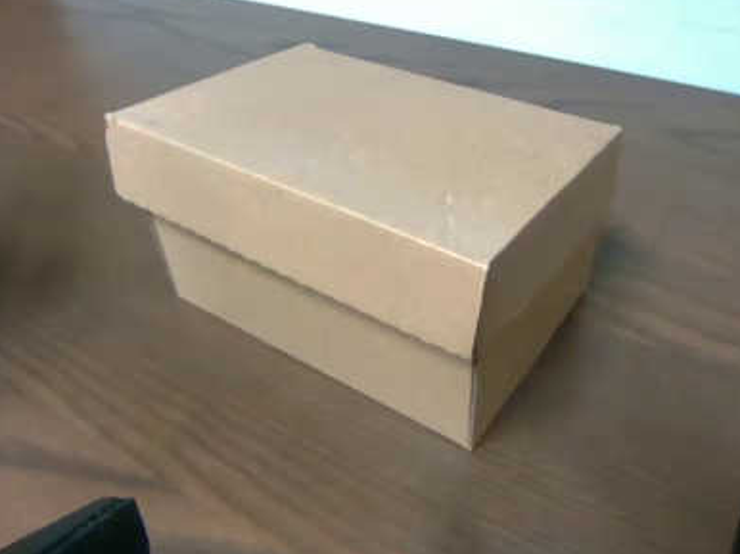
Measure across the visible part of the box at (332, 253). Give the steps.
Actual span ≈ 15.6 cm
Opposite edges: (304, 361), (383, 67)
Apparent span = √((383 − 304)² + (361 − 67)²) = 304 px
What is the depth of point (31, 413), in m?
0.29
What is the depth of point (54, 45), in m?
0.63
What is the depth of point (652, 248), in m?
0.39
